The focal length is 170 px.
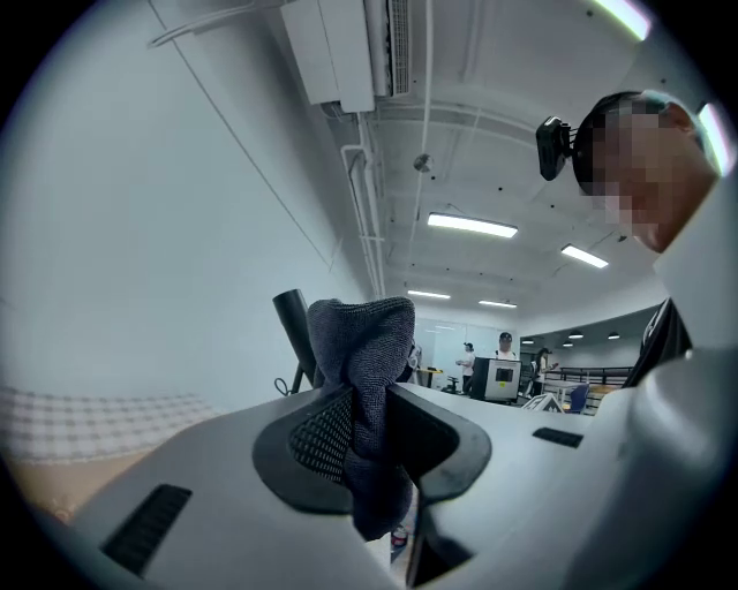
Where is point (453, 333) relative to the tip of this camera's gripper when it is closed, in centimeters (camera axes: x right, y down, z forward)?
(255.3, 103.1, 468.2)

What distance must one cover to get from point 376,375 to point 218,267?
113.2 centimetres

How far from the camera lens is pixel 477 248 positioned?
3.552 m

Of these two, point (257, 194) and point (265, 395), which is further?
point (265, 395)

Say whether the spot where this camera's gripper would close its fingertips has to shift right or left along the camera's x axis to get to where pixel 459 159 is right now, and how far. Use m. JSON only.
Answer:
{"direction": "right", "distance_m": 1.230}

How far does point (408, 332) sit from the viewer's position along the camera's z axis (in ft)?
0.330

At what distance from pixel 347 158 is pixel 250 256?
129.1 centimetres

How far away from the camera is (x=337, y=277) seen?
2.765m

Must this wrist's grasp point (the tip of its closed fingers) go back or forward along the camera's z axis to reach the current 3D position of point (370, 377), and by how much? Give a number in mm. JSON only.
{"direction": "back", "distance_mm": 19}

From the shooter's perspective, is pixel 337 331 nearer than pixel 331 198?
Yes

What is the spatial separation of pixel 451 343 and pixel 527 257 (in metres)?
3.066

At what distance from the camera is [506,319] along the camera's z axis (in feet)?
14.997

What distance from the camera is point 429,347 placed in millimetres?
4874

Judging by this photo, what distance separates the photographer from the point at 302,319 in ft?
0.787

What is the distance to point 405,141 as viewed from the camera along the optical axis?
1.758m

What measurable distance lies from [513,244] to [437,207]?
1.994m

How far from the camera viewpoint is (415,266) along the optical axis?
5007mm

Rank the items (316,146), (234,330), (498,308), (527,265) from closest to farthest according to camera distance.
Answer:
(234,330), (316,146), (527,265), (498,308)

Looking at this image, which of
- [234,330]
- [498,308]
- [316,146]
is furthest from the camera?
[498,308]

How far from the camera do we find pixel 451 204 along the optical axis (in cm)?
258.0

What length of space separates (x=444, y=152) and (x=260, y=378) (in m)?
3.231

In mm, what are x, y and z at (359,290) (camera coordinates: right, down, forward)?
(-196, -152, 4339)

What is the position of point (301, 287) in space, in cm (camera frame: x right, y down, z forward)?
(-68.7, -10.0, 176.5)

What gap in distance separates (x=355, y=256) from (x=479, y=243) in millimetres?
2749

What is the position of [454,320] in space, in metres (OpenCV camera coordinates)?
(2.623, 0.716, 4.866)

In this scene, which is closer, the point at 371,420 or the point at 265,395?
the point at 371,420

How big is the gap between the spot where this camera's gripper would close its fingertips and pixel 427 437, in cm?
5.2
